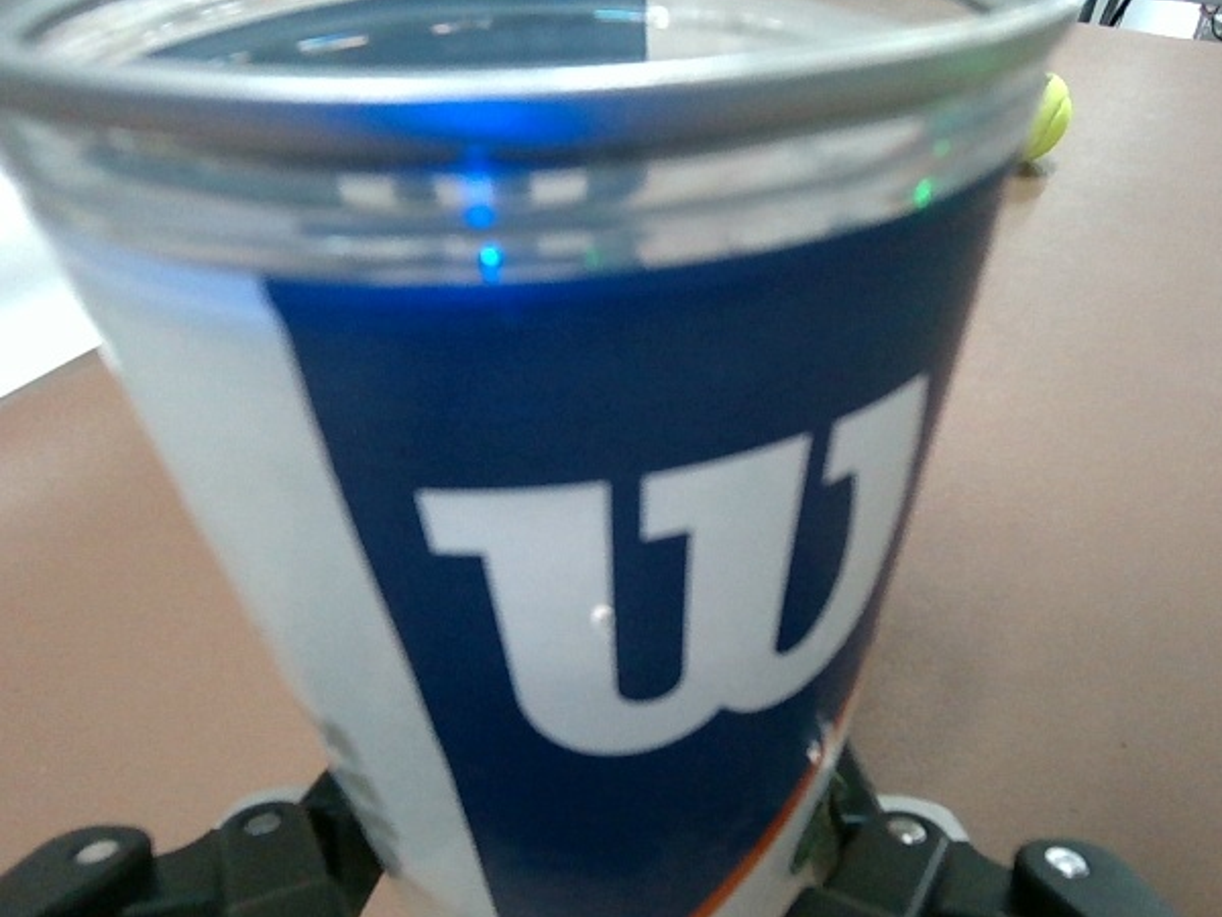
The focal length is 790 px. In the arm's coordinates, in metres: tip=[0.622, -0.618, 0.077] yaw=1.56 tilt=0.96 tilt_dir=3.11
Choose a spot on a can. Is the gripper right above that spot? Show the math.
Can: pixel (612, 486)
Going straight down, the gripper lands at: (615, 911)
Error right in the picture ≈ 0.003 m
Error up in the picture ≈ -0.031 m, ignoring height (the point only appears above the landing spot because of the viewpoint)
Picture right, in the arm's axes = (cos(yaw), sin(yaw)) = (cos(1.56), sin(1.56)) = (0.011, 1.000)
Picture up, in the arm's axes = (-sin(yaw), cos(yaw)) = (-1.000, 0.011)
Move = error right · picture right + error up · picture up = 0.003 · (0.011, 1.000) + (-0.031) · (-1.000, 0.011) = (0.031, 0.003) m
Goal = tip + move = (0.622, -0.618) + (0.031, 0.003) = (0.653, -0.615) m
Distance to move = √(0.031² + 0.003²) = 0.031 m
Lined up (within 0.02 m)? 0.031 ≥ 0.02, so no
